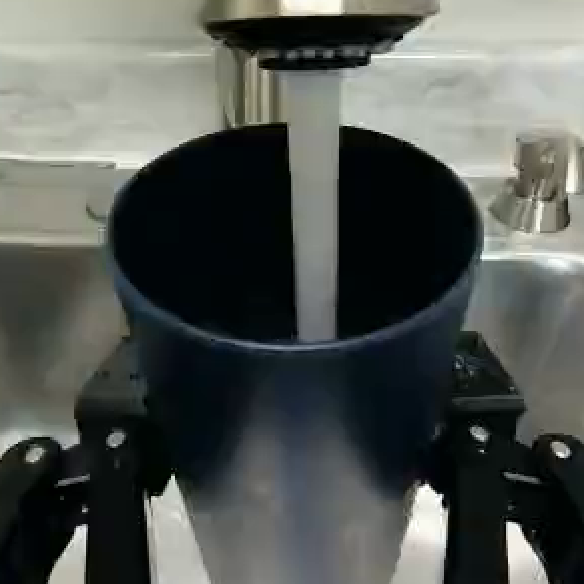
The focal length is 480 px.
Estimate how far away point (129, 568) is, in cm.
9.4
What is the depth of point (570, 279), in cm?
31.1
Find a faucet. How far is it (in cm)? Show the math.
Pixel: (530, 201)
Endpoints: (524, 231), (562, 134)
Size in the image = sqrt((562 - 524)**2 + (231 - 134)**2) = 104 px
Real size ~ 6.9 cm
Depth = focal length * real size / size in the image = 480 * 6.9 / 104 = 31.8 cm
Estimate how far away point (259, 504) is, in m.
0.095
